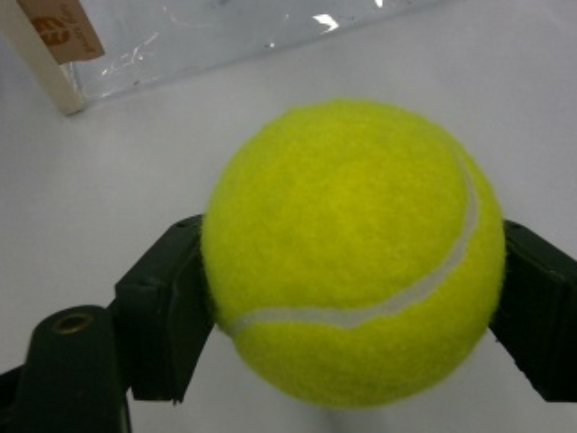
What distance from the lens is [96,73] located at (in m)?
0.19

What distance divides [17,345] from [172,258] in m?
0.12

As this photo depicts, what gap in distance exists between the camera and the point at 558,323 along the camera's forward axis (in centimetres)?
6.7

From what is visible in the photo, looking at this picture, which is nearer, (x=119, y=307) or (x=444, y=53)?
(x=119, y=307)

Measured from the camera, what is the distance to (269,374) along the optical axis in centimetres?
7.2

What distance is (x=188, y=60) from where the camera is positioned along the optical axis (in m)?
0.19

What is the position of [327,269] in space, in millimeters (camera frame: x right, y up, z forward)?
(6, -9, 65)

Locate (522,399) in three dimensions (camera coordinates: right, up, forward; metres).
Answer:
(0.095, -0.075, 0.154)

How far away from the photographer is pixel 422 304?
0.207ft

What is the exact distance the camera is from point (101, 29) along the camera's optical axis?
0.20 metres

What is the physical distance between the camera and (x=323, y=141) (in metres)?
0.07

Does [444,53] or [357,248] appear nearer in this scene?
[357,248]

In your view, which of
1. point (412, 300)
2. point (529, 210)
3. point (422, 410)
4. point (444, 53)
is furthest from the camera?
point (444, 53)

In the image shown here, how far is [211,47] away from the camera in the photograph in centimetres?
19.3

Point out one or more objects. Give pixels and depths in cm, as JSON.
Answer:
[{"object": "fuzzy yellow felt ball", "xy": [354, 248], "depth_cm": 6.4}]

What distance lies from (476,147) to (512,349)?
12.6 cm

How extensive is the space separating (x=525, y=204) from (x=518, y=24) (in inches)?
3.97

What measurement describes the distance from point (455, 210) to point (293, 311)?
0.03m
